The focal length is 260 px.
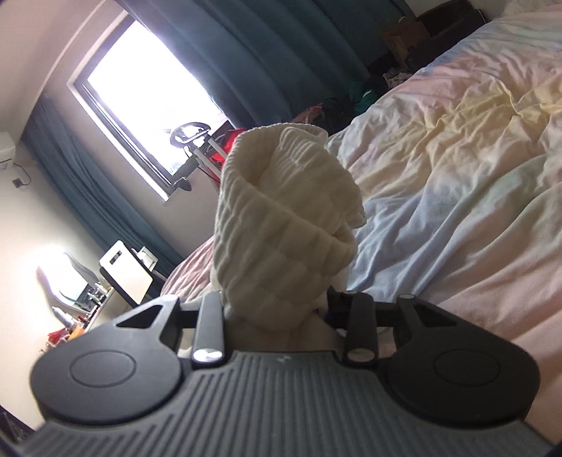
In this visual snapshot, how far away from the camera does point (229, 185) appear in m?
0.092

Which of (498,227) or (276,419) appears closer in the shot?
(276,419)

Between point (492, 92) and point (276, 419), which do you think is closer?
point (276, 419)

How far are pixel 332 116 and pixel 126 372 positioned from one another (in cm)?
128.3

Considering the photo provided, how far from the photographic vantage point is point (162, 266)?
198.7cm

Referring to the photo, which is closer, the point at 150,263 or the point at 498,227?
the point at 498,227

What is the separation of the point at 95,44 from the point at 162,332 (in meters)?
2.508

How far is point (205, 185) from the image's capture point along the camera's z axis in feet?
6.167

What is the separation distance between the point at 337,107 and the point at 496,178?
113.2cm

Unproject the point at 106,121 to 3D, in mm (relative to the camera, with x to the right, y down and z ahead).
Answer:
(-1490, -799, 1699)

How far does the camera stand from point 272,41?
145.3 cm

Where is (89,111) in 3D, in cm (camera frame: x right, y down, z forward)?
(-165.4, -89.7, 160.4)

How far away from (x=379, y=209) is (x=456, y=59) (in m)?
0.580

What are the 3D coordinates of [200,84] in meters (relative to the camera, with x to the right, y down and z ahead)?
(-0.576, -0.896, 1.528)

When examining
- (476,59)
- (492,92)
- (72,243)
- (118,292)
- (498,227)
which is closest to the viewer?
(498,227)

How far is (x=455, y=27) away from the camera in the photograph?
0.832m

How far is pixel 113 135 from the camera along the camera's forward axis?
1.741 m

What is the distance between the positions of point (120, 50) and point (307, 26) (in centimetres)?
151.2

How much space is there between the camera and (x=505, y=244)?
0.178 meters

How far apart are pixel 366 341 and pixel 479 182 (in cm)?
28.7

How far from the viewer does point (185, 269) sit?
2.513 feet

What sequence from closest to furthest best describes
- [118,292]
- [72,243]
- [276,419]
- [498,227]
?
[276,419] → [498,227] → [118,292] → [72,243]

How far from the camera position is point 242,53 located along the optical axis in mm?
1462
